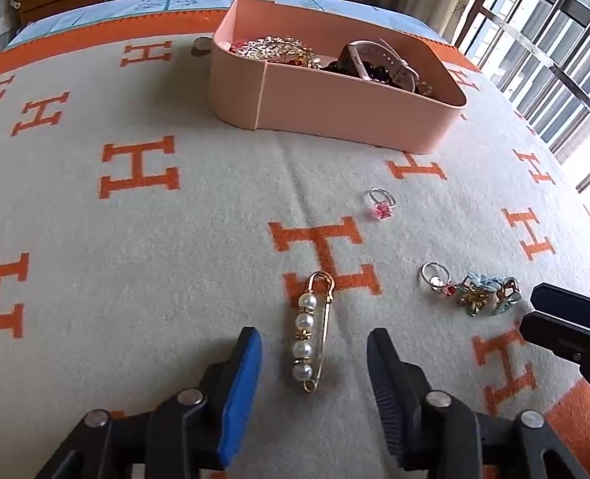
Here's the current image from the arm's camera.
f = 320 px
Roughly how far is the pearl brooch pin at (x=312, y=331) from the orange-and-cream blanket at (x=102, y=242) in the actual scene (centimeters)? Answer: 10.7 centimeters
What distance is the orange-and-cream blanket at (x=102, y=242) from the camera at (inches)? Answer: 5.3 inches
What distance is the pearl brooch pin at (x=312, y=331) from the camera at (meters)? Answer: 0.132 meters
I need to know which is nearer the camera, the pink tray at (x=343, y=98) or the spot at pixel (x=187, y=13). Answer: the pink tray at (x=343, y=98)
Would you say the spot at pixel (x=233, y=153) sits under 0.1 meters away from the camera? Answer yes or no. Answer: no
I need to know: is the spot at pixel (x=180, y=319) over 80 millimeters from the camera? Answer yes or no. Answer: yes
